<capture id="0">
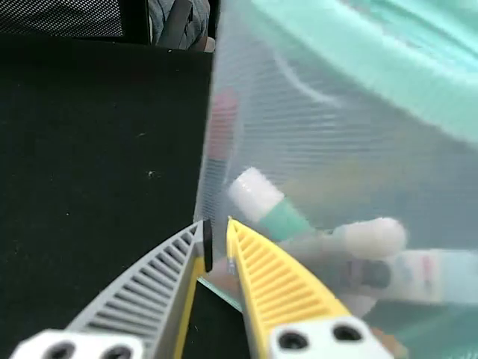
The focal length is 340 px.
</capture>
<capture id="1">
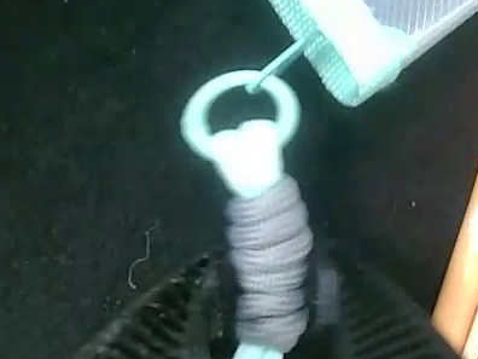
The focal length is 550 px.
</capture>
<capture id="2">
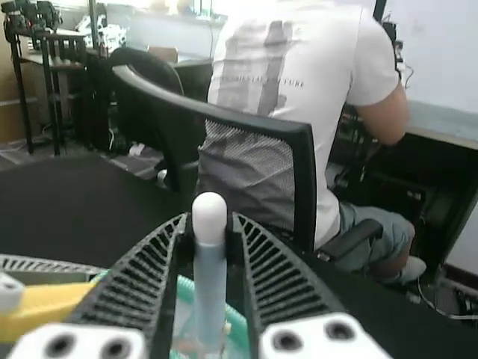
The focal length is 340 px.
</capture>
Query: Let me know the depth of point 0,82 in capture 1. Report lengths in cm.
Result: About 13.8 centimetres
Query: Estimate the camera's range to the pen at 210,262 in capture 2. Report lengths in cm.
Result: About 13.0 centimetres
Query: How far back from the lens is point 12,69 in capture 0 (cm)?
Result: About 36.5 centimetres
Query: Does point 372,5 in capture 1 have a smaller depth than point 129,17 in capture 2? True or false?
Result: True
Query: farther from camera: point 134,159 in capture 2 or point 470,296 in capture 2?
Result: Point 134,159 in capture 2
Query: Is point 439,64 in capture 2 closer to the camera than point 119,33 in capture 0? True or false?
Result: False
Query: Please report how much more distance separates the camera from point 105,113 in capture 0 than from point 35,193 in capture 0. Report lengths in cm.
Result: About 6.8 centimetres
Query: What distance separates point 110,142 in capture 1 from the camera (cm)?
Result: About 14.0 centimetres
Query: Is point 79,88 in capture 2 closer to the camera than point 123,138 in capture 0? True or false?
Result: False
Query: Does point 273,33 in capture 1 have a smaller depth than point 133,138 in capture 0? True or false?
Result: True
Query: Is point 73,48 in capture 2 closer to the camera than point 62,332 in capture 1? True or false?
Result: False
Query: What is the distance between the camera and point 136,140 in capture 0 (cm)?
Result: About 33.4 centimetres
